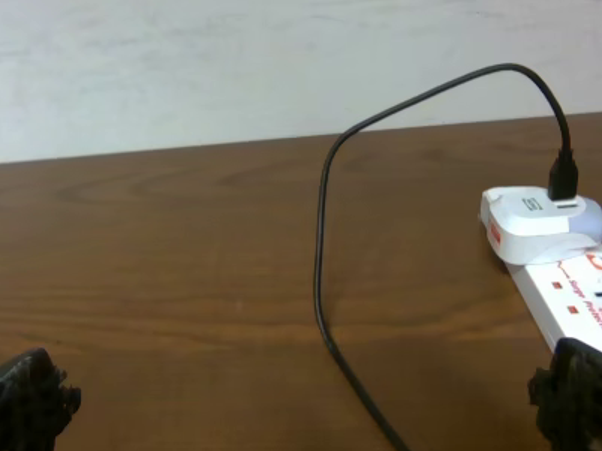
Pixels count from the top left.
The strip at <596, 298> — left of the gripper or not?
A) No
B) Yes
A)

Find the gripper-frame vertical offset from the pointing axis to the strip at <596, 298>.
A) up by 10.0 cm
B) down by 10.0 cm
B)

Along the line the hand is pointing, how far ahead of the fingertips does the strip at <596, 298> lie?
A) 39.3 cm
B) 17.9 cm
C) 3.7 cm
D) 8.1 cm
B)

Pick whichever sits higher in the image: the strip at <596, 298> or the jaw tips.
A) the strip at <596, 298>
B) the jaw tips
A)

